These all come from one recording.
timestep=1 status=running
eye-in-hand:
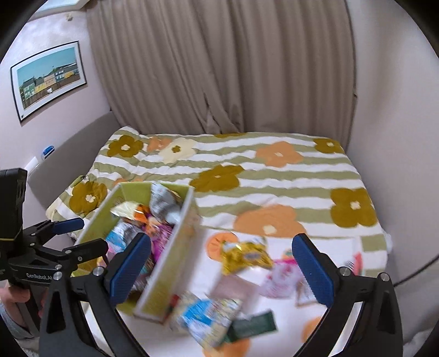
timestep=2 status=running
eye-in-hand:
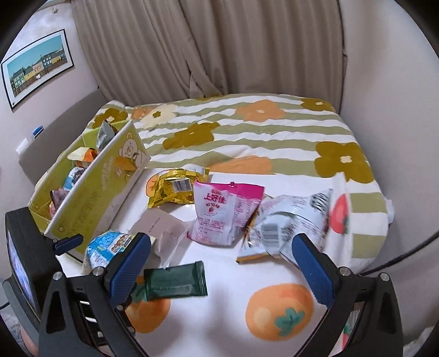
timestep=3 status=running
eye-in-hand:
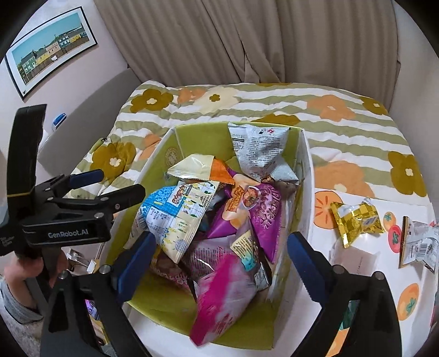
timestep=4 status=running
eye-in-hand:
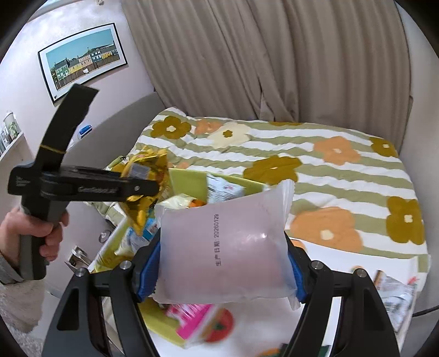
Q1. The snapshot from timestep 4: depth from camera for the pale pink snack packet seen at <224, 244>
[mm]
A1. 103 mm

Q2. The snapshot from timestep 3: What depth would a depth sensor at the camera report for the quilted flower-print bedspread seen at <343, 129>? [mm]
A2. 569 mm

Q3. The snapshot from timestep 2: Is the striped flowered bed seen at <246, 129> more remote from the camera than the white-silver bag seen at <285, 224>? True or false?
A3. true

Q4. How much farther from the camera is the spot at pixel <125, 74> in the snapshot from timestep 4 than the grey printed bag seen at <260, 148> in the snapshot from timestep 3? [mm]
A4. 836 mm

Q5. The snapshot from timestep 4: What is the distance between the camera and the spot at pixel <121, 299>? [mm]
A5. 54 mm

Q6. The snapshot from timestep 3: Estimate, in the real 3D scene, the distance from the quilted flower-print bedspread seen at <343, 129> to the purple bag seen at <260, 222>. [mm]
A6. 668 mm

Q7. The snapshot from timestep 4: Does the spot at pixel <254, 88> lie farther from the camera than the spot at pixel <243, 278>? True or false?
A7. true

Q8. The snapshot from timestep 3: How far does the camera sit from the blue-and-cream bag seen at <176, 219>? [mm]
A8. 189 mm

